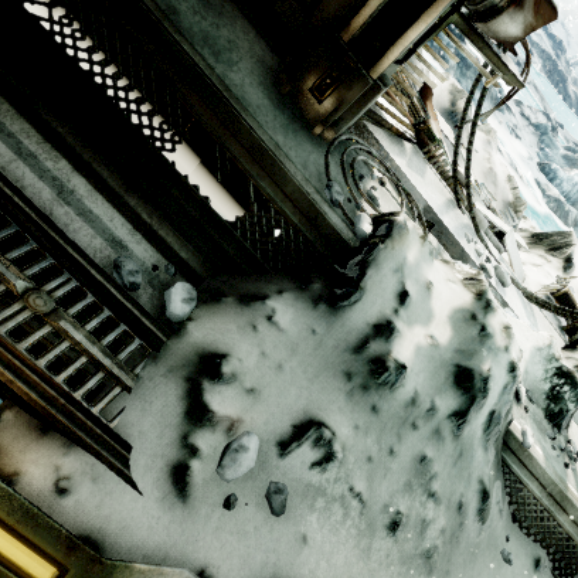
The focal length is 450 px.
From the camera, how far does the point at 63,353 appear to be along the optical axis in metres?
1.73

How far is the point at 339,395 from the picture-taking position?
209 cm

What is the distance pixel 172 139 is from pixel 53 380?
128cm

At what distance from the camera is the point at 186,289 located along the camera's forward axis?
2.12 metres

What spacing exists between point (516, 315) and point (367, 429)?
209 centimetres

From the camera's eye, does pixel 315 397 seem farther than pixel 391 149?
No

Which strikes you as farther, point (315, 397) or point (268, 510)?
point (315, 397)

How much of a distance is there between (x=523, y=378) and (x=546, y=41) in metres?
44.9

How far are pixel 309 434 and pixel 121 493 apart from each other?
2.44ft

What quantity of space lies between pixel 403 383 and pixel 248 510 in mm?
949

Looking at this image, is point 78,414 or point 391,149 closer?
point 78,414

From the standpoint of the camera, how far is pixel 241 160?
7.73 ft

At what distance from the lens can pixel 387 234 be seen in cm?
243

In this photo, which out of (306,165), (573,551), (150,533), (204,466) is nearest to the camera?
(150,533)

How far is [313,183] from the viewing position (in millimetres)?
2478

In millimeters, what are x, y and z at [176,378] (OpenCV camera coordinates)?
(-441, 366, 1848)

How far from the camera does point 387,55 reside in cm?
255

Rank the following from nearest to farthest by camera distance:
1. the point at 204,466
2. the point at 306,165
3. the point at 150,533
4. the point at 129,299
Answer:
the point at 150,533, the point at 204,466, the point at 129,299, the point at 306,165

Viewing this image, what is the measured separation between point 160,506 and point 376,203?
202cm

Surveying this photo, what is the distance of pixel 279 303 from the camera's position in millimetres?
2209

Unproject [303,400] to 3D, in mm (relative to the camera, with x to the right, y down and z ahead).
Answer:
(73, 506, 2017)

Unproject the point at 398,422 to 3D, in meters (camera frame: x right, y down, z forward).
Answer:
(0.55, 0.67, 2.18)

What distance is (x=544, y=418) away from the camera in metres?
2.96
